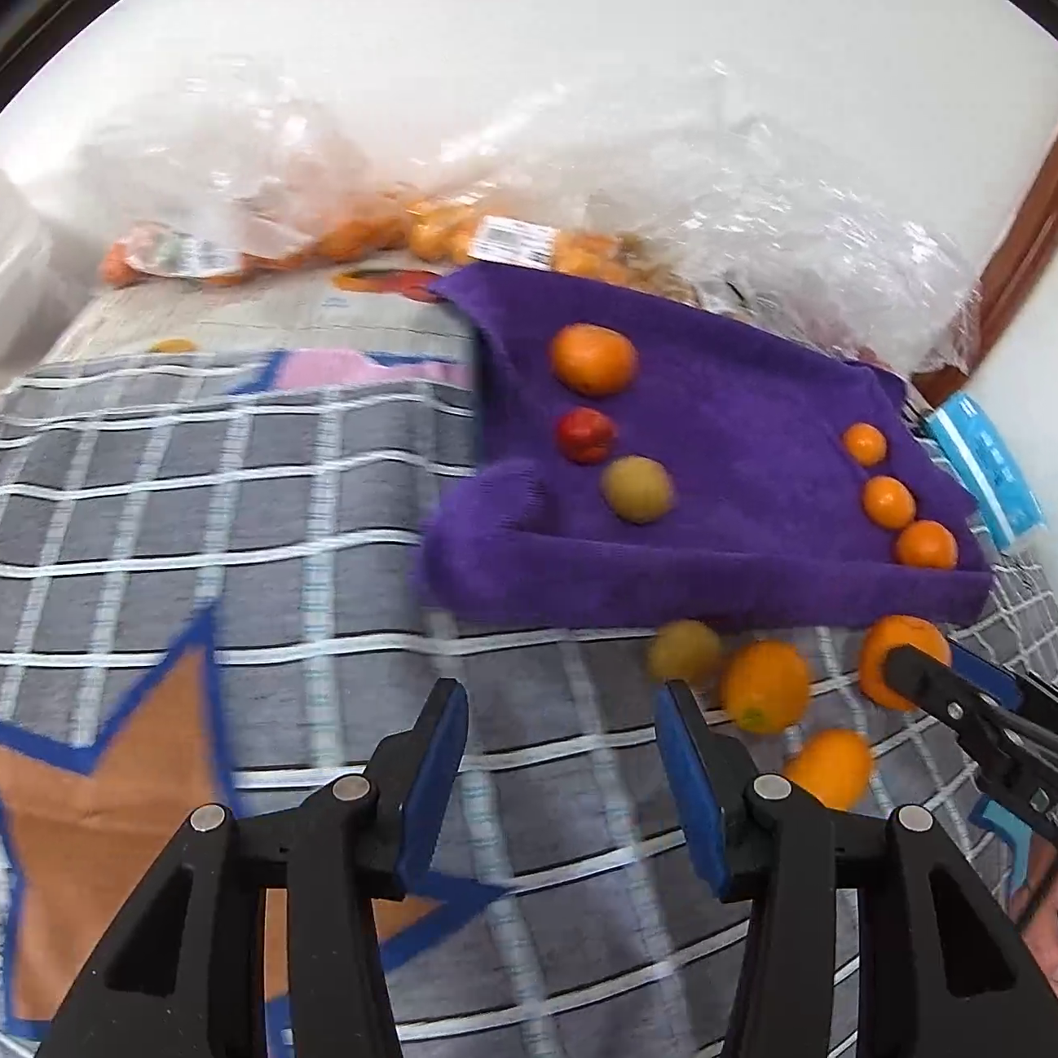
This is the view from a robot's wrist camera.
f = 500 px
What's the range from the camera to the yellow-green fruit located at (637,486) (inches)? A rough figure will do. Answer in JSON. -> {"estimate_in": 8}
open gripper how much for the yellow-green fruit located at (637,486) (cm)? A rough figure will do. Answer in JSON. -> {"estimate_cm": 3}
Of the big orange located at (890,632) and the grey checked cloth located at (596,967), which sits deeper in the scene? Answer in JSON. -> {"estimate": "big orange"}
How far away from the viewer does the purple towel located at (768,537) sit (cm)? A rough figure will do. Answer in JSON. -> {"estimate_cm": 23}
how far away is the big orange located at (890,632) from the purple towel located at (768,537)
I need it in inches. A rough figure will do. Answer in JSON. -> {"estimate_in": 3}
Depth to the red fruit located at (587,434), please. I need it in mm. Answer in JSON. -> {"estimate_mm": 206}
